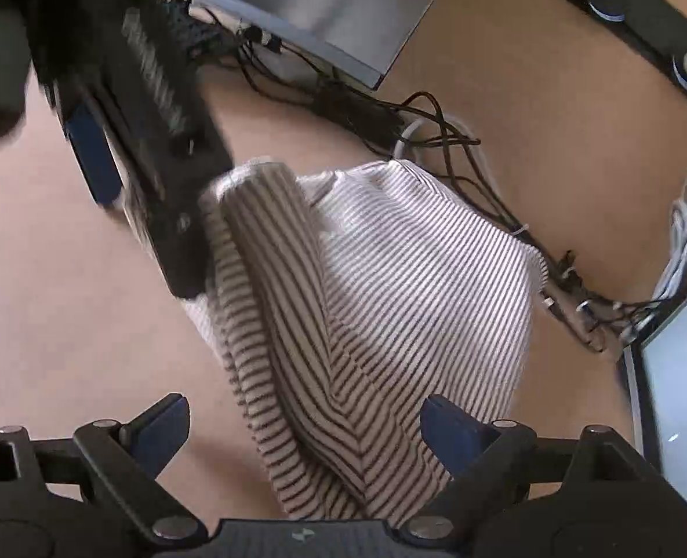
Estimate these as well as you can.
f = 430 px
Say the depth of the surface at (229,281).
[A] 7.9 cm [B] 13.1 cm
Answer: B
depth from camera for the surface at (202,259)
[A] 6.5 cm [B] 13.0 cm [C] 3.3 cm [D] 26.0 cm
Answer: B
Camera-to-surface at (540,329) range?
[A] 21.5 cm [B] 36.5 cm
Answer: B
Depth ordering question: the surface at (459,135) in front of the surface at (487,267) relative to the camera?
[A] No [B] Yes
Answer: A
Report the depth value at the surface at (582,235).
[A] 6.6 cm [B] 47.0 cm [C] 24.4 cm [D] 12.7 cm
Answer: B
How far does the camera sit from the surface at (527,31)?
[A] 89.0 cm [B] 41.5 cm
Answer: B
